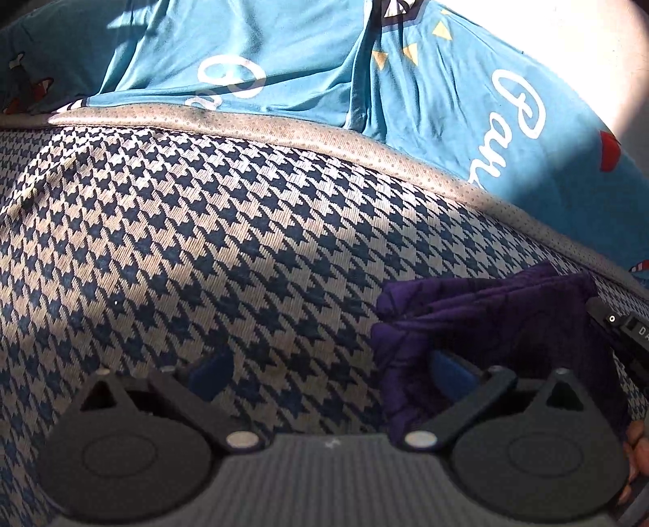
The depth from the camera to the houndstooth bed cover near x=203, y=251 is 18.9 centimetres.
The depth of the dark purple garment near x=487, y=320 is 14.8 centimetres.
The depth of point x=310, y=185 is 24.1 centimetres.
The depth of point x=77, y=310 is 14.5 centimetres.
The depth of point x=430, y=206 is 26.9 centimetres.
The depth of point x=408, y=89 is 24.2 centimetres.
